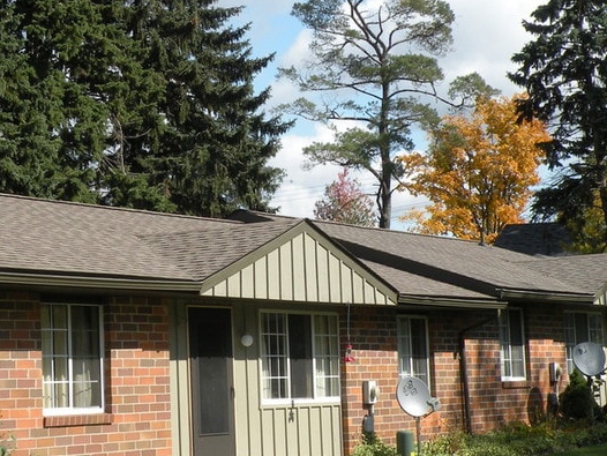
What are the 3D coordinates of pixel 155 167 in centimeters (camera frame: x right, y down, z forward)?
(-450, -182, 3859)

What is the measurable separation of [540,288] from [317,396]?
6984 millimetres

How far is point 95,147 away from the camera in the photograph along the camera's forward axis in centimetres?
3364

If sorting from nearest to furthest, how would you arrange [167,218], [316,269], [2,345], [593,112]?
[2,345] < [316,269] < [167,218] < [593,112]

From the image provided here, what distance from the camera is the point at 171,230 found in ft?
67.1

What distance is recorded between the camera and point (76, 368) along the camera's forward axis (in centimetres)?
1576

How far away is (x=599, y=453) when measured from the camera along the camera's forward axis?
2058 centimetres

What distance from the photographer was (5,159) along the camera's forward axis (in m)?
30.8

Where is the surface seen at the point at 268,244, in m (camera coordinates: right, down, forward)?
(-0.48, 0.22, 17.50)

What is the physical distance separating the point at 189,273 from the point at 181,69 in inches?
939

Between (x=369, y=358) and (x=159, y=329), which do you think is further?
(x=369, y=358)

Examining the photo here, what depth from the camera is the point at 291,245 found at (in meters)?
18.0

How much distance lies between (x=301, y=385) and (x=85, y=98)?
16.9m

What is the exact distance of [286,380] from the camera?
61.4 feet

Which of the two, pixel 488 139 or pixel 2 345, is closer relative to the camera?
pixel 2 345

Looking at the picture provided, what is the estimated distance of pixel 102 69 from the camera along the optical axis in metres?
35.5

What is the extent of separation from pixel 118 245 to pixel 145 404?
2441mm

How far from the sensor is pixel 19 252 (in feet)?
50.0

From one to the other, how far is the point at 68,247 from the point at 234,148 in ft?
80.0

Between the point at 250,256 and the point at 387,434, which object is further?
the point at 387,434

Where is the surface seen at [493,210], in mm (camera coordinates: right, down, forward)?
(7055, -645, 47440)

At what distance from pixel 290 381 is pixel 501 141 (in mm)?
29589

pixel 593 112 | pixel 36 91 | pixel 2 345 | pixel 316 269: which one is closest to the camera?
pixel 2 345
